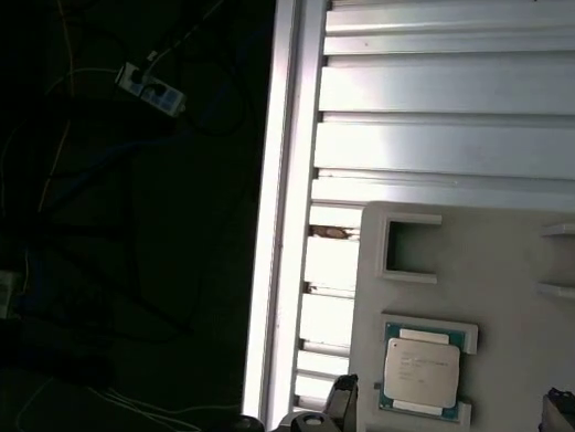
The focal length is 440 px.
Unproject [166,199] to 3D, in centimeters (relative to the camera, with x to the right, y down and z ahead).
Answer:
(-35.2, -4.7, 126.3)

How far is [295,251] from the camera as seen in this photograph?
0.981ft

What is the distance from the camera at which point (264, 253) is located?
0.30m

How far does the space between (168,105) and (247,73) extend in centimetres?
25.7

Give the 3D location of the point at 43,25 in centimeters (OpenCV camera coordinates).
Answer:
(-80.7, -62.7, 144.4)

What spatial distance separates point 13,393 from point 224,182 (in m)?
0.98

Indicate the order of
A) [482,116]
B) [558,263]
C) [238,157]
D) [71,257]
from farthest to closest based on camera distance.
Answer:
[71,257], [238,157], [482,116], [558,263]

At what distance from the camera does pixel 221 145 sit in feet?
4.04

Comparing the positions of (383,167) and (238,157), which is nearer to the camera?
(383,167)

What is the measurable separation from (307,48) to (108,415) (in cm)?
130.4

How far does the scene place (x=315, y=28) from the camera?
305mm

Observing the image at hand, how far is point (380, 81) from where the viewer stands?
0.960 feet

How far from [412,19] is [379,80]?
0.04 meters

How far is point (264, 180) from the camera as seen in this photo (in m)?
0.31

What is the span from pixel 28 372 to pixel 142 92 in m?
0.96

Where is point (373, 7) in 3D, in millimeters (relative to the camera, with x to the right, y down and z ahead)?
(57, -139, 296)

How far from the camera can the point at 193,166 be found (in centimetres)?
124.7

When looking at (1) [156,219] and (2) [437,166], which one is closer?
(2) [437,166]

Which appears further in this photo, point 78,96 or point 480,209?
point 78,96

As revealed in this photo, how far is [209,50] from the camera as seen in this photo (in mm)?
1264

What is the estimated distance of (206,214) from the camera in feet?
4.01

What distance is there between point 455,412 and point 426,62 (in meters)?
0.22

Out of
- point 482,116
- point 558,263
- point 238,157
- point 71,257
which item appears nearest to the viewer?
point 558,263
